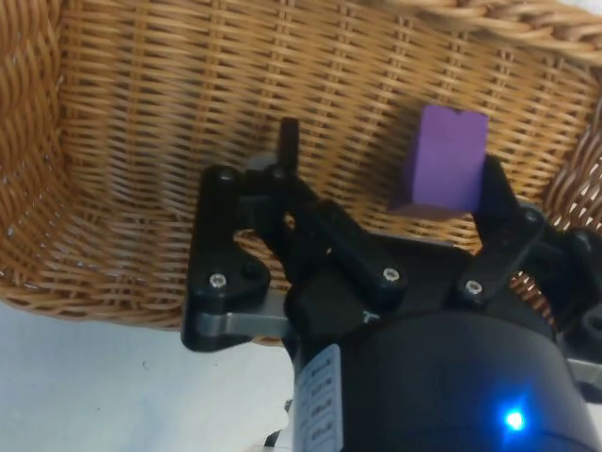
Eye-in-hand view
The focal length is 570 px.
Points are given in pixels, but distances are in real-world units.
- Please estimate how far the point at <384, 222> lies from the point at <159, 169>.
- Close to 11.7 centimetres.
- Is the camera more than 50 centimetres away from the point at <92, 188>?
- No
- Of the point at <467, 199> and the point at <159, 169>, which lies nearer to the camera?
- The point at <467, 199>.
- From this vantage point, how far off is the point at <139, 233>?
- Depth: 28.7 centimetres.
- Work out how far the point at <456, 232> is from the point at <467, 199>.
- They're about 9.8 centimetres apart.
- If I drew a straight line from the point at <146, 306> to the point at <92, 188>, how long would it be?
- Estimated: 6.2 centimetres.
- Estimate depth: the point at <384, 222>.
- Around 30.0 centimetres.
